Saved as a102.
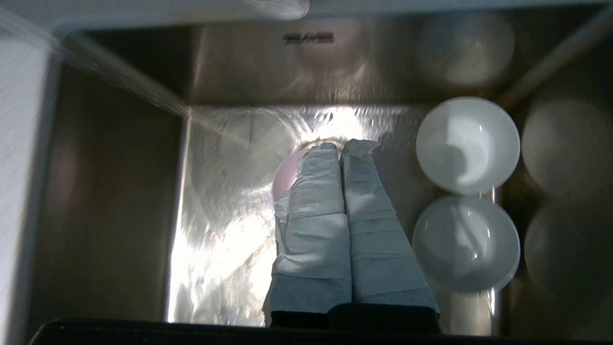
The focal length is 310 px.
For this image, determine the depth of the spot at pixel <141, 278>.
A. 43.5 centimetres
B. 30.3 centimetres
A.
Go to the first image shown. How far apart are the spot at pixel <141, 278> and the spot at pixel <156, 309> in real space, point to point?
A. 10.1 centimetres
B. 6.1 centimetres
B.
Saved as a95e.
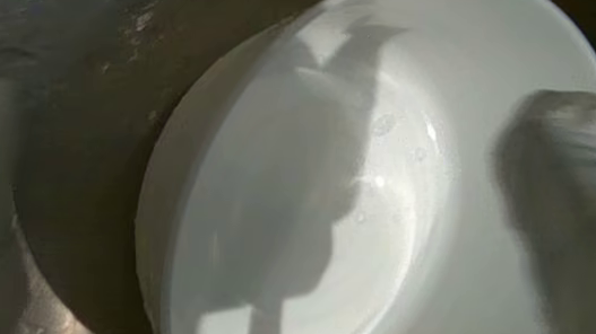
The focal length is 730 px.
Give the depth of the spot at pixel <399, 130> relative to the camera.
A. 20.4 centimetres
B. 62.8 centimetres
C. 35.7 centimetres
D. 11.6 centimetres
A.
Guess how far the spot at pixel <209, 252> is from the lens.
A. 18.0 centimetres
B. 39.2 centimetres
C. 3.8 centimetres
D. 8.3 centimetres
A.
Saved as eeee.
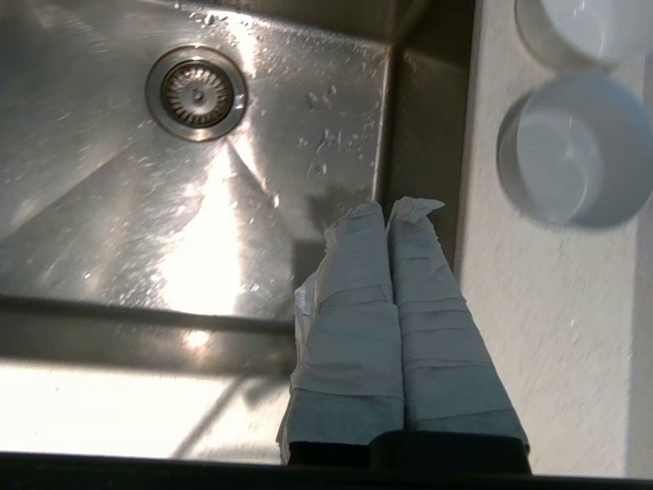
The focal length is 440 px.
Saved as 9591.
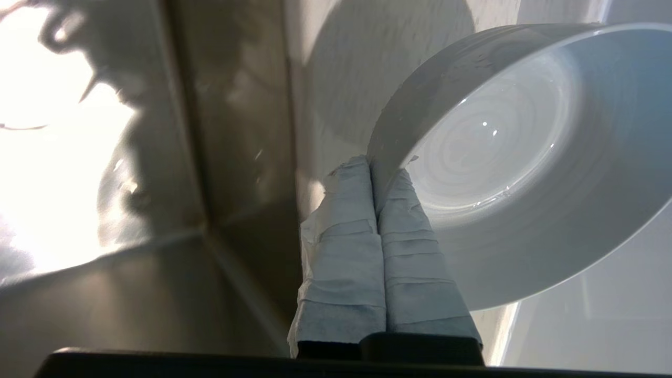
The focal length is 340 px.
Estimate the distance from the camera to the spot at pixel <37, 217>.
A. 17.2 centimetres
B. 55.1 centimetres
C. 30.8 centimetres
C.
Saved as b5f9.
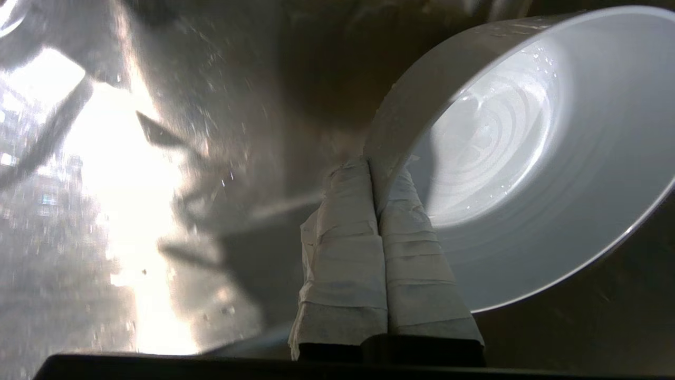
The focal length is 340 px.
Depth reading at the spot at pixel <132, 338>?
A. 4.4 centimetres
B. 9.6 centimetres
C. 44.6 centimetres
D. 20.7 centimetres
D.
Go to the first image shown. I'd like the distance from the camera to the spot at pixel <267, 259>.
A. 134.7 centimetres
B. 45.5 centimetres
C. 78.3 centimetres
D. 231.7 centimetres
B.
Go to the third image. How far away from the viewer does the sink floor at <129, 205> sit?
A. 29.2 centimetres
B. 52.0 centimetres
B.
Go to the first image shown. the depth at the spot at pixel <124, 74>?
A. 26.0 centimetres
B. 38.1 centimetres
B.
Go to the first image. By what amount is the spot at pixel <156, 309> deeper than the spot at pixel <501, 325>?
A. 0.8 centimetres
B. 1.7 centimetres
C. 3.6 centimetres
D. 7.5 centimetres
D.
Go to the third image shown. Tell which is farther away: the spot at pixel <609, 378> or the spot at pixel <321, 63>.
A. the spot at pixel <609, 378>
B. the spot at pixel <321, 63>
B.
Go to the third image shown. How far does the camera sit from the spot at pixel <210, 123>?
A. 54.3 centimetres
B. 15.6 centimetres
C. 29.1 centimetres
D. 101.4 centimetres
A.
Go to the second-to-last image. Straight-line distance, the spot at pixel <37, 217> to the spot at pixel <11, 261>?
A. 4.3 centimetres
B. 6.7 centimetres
A.
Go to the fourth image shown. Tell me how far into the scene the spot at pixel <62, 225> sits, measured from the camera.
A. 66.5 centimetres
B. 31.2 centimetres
B.
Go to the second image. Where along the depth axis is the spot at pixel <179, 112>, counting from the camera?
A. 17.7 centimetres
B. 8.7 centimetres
A.
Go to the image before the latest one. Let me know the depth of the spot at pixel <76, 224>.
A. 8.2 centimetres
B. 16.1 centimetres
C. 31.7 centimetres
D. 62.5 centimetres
C.
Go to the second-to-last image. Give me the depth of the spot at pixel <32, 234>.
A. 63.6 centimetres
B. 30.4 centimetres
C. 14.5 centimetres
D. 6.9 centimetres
B.
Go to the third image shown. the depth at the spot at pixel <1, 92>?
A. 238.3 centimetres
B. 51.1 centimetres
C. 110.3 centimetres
B.
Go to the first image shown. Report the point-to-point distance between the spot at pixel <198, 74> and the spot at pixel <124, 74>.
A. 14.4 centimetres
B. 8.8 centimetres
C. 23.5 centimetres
B.
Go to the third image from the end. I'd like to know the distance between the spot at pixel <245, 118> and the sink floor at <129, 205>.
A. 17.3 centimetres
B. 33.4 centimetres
A.
